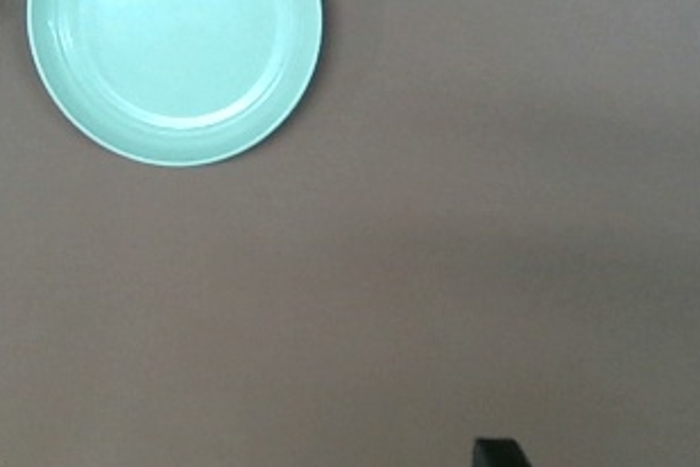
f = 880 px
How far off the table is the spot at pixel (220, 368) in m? 0.000 m
